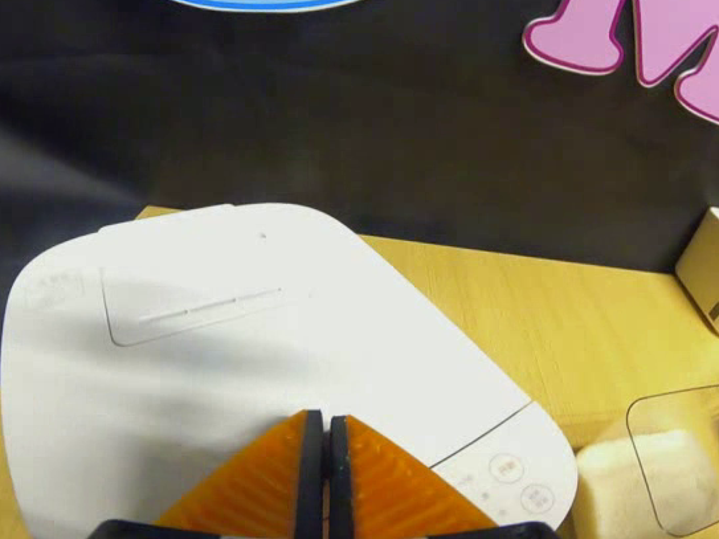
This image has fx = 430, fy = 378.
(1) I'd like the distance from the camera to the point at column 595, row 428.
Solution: 14.8 in.
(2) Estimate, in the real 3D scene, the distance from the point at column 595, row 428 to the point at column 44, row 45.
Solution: 29.7 in.
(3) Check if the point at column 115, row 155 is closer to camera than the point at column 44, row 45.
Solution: No.
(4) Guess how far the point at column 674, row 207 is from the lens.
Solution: 19.6 in.
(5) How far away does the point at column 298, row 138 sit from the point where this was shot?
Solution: 17.2 in.
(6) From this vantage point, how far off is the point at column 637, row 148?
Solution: 16.5 in.
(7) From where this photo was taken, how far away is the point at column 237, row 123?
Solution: 16.5 in.
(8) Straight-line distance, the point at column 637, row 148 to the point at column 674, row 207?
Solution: 6.4 in.
